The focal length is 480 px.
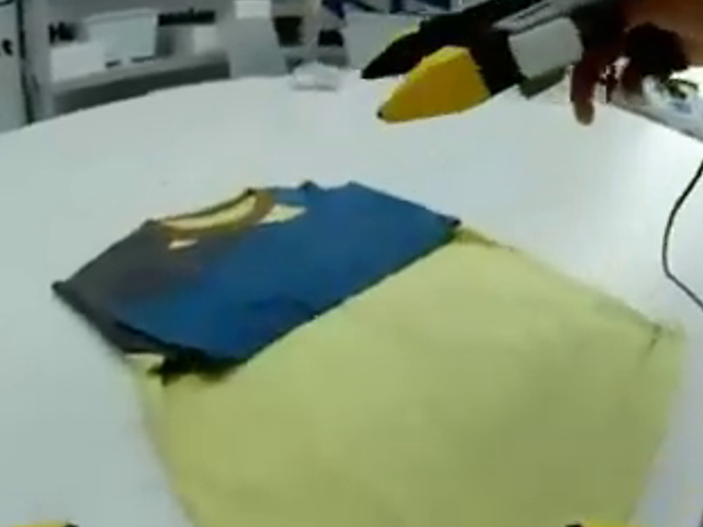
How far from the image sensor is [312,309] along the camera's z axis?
1.077 feet

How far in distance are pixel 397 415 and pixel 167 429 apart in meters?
0.125

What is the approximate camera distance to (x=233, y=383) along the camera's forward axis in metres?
0.264

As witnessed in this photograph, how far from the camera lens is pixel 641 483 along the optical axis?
0.709 ft

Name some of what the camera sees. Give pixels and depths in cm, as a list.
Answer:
- yellow template (431,476): 21.9 cm

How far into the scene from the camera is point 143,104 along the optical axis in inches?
36.43

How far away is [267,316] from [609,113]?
164.1 centimetres

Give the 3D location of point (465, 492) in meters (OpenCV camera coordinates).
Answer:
(0.058, 0.111, 0.212)

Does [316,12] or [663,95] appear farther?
[663,95]

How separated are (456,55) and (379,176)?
0.385 metres

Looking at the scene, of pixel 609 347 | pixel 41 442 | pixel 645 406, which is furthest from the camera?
pixel 609 347

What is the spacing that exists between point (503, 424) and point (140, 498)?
199 mm

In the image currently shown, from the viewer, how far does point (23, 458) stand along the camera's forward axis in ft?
0.644

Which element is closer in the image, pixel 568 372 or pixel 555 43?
pixel 555 43

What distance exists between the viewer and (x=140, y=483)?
0.199 metres

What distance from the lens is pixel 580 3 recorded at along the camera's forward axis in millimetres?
180

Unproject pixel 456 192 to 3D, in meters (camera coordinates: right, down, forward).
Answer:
(0.125, -0.086, 0.559)

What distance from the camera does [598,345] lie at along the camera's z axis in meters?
0.323
